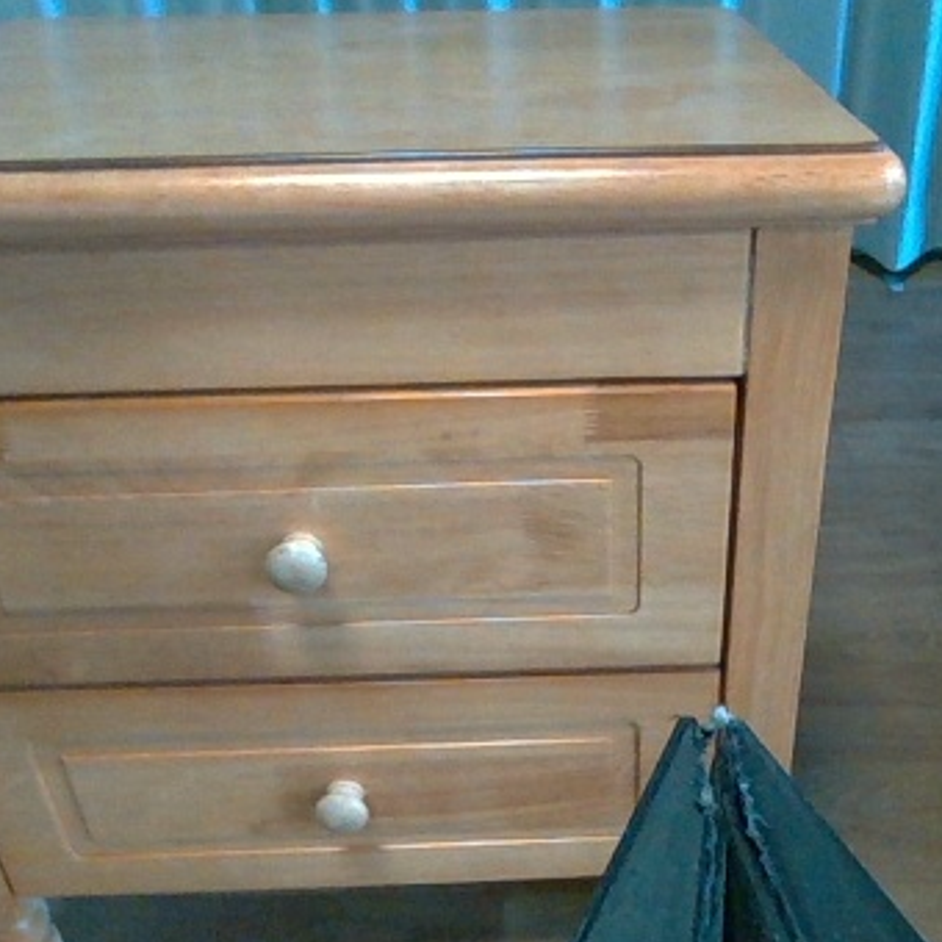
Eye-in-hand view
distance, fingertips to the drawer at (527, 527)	37.3 cm
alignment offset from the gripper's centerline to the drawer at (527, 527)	left 3.8 cm, then down 17.7 cm
